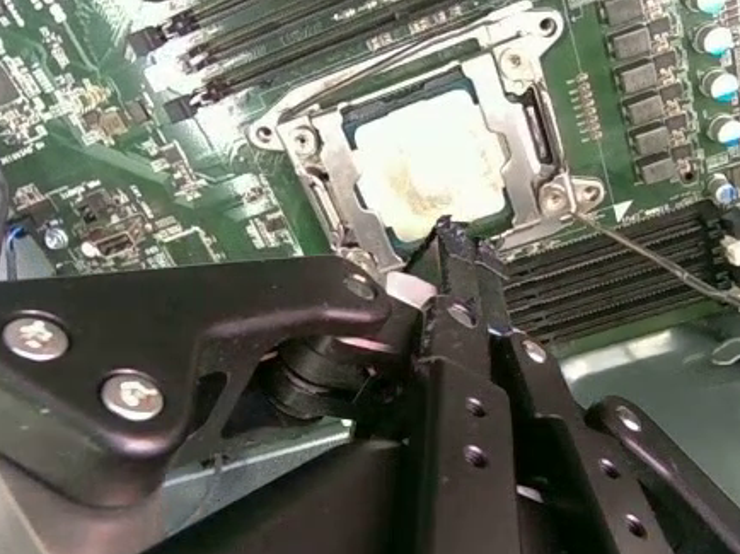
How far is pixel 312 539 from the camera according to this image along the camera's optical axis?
0.068m

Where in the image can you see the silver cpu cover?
[411, 72]

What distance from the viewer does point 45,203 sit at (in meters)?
0.241

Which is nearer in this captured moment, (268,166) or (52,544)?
(52,544)

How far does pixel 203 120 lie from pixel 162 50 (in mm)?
24

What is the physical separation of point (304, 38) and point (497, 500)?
16.7 centimetres

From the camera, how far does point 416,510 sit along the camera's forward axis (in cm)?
7.0

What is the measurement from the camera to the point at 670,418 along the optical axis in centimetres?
21.6

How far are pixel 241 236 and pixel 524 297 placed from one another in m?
0.103

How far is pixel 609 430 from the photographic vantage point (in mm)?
109

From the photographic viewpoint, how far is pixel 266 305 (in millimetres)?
96

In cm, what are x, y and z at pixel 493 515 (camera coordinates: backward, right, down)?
(-7.2, 1.3, 2.6)

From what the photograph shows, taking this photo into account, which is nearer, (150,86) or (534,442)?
(534,442)

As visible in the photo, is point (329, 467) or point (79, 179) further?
point (79, 179)

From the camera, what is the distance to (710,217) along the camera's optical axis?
21.2 cm

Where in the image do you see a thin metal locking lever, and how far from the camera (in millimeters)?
(659, 254), 230 millimeters

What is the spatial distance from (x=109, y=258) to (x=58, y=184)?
30mm

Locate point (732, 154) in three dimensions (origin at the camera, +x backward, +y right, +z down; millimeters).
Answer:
(-214, 118, -40)

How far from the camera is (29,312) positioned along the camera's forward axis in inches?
2.92
